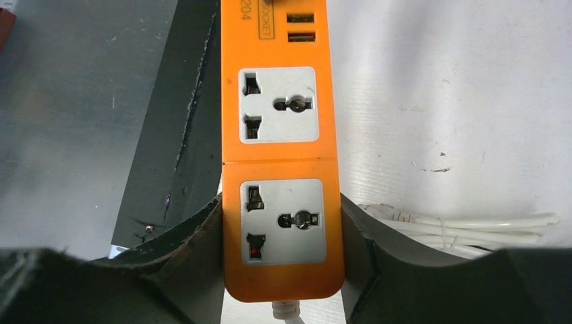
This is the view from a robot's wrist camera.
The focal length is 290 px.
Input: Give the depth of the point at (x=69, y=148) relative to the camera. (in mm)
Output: 412
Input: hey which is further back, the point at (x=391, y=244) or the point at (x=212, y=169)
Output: point at (x=212, y=169)
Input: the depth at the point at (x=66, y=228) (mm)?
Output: 388
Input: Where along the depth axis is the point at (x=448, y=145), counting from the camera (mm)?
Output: 288
